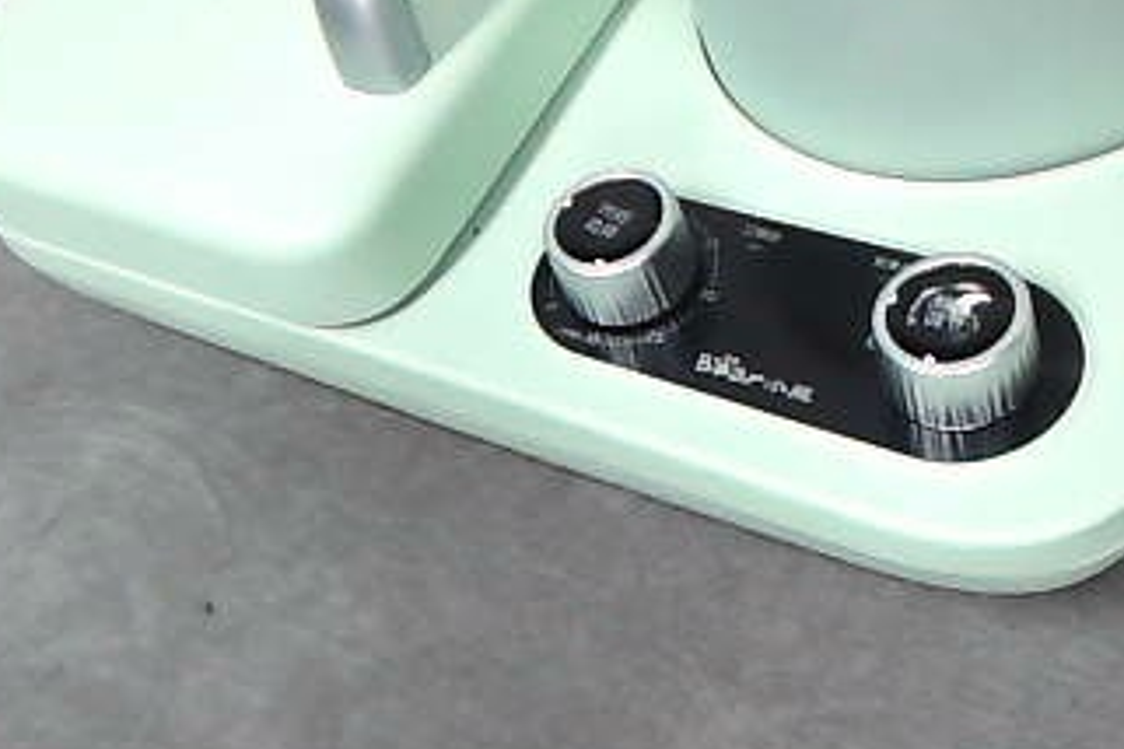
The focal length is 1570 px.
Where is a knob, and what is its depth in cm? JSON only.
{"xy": [618, 243], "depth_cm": 36.5}
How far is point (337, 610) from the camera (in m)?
0.42
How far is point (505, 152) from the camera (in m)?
0.41
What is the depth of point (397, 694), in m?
0.40
